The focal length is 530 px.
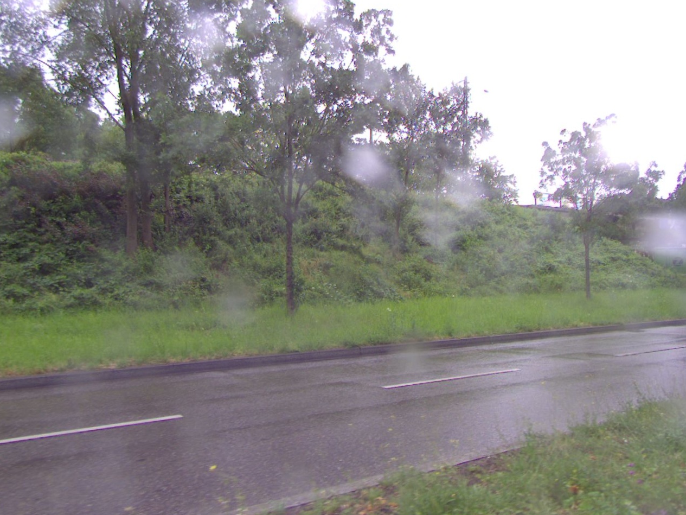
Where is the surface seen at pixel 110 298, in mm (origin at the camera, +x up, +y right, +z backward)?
(-1120, -6679, -14809)

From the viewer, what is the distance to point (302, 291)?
1834 cm

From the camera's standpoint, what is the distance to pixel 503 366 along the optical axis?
9.33 meters

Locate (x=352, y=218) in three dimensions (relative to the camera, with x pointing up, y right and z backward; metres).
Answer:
(1.80, 0.41, -25.87)

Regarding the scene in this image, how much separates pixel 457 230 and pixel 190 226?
14.1 metres

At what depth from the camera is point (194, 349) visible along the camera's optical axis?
380 inches

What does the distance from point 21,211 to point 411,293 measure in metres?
14.3

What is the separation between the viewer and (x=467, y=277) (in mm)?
24121

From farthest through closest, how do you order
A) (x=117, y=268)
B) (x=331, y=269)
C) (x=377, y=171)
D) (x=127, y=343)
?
(x=331, y=269)
(x=117, y=268)
(x=377, y=171)
(x=127, y=343)

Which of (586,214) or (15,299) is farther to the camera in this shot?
(586,214)

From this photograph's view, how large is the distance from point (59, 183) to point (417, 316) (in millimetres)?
14086

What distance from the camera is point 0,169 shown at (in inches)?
778

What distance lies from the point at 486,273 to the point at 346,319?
1300 centimetres

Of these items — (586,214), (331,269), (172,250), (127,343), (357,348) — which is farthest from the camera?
(586,214)

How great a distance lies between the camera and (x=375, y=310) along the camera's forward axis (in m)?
16.5

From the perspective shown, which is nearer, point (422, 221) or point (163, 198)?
point (163, 198)

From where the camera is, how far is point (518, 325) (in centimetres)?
1478

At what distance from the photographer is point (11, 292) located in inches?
548

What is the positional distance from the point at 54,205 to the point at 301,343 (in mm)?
12829

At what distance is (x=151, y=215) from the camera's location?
20.3 meters

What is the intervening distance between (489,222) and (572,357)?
2400cm

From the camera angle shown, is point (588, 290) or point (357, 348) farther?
point (588, 290)

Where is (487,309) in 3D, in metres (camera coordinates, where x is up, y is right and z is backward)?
(-1.46, 4.18, -15.98)
